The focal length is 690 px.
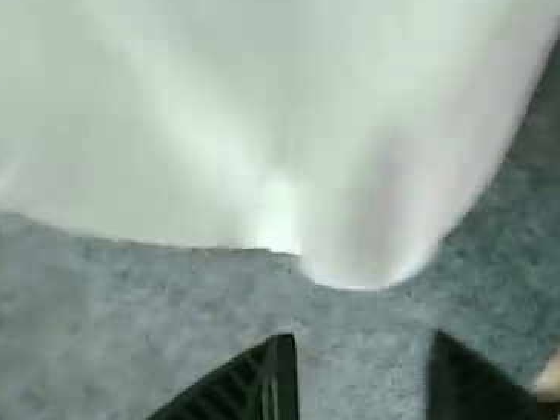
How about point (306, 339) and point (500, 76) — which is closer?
point (500, 76)

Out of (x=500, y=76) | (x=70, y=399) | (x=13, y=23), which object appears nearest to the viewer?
(x=13, y=23)

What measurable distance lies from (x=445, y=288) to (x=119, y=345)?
8.2 centimetres

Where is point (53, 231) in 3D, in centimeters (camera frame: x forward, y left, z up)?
(14.7, 4.6, -0.5)

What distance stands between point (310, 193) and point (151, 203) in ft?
0.112

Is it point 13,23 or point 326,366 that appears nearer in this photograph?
point 13,23

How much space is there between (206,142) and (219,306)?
43 millimetres

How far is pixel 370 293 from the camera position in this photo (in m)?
0.173

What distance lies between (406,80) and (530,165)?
0.042 metres

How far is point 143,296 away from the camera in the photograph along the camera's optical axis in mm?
160

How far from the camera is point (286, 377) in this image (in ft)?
0.410

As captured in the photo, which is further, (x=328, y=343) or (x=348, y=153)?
(x=328, y=343)

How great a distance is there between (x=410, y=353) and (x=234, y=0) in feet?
0.343

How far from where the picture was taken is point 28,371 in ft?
0.540

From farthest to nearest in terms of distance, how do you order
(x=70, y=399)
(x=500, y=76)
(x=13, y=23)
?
(x=70, y=399)
(x=500, y=76)
(x=13, y=23)

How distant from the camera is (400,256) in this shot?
0.170m

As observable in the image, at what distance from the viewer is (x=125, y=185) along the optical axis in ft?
0.476

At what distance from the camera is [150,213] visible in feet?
0.491

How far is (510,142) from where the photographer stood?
0.159 meters

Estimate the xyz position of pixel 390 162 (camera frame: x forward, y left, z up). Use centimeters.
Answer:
(15.5, -2.5, 1.1)

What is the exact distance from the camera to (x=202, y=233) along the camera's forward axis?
0.508ft

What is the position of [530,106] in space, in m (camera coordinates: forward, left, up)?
(0.155, -0.057, 0.024)

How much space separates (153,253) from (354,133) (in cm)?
5.1
